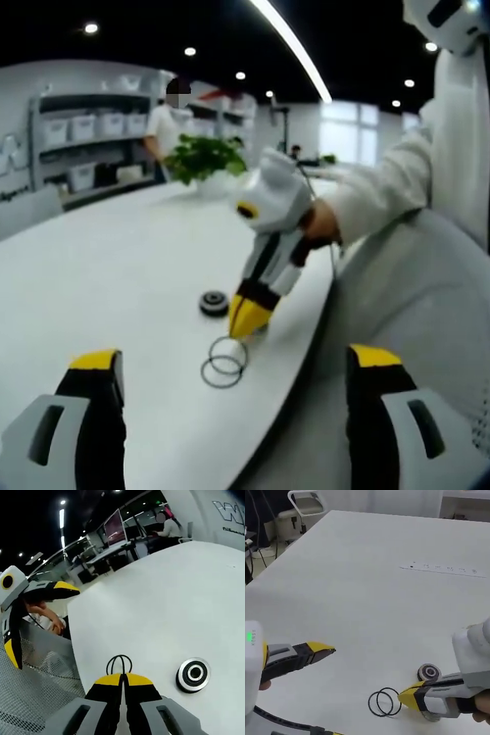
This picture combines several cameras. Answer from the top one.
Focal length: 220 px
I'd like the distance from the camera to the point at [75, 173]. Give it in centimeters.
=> The camera is 167.8 centimeters from the point at [75, 173].
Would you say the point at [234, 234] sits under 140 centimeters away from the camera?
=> yes
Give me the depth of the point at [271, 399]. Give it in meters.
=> Its depth is about 0.178 meters.
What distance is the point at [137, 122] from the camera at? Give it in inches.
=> Looks like 76.2 inches.
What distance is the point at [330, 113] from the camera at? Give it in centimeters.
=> Estimated at 420.6 centimeters.
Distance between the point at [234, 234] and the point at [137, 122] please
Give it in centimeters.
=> Somewhere around 224.2 centimeters.
